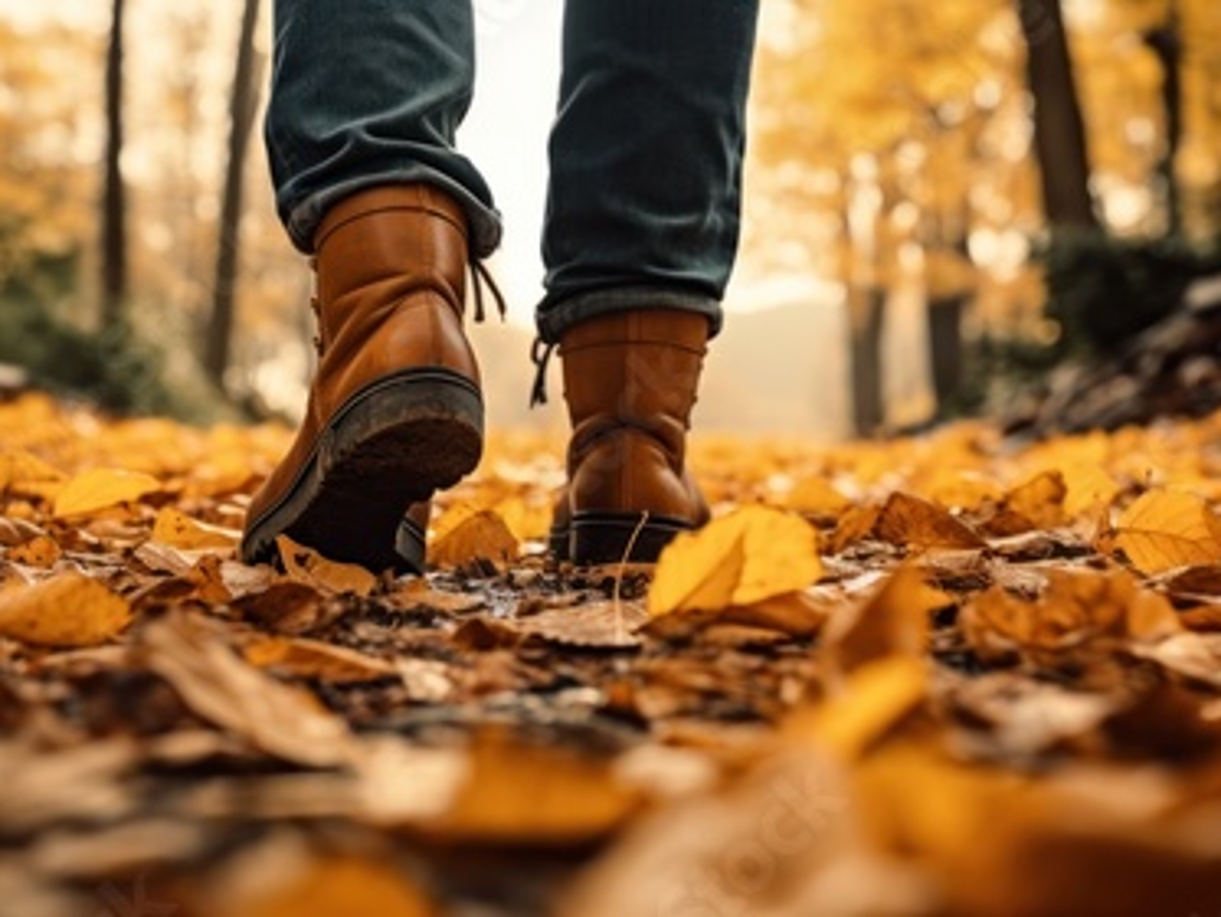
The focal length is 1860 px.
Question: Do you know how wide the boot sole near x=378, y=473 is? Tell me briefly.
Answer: About 0.12m.

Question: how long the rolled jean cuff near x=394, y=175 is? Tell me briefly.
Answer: 0.15m end to end.

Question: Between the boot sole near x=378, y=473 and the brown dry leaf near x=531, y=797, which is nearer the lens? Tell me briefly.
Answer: The brown dry leaf is nearer the lens.

